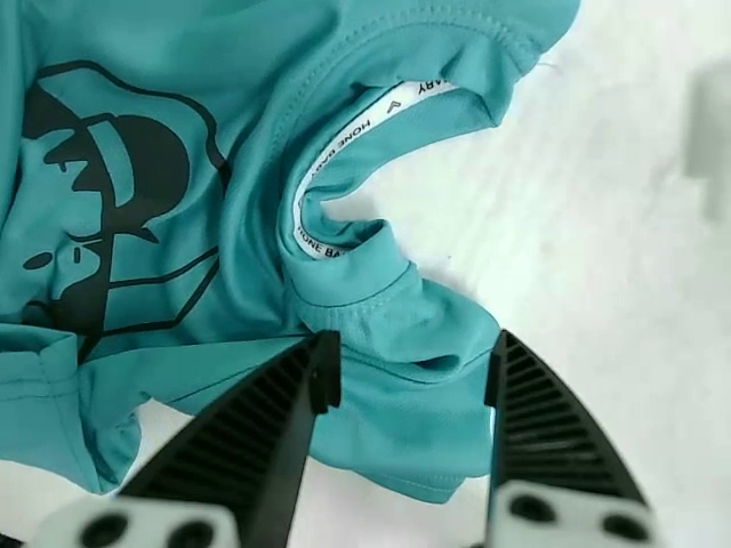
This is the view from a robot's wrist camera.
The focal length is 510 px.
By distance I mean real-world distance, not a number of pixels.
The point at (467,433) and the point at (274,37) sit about 16.1 cm from each other.
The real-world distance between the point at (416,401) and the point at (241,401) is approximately 11.4 cm.
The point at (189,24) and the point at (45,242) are 9.5 cm apart.
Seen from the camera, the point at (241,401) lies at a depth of 10.4 cm.
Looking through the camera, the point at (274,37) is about 16.0 cm away.
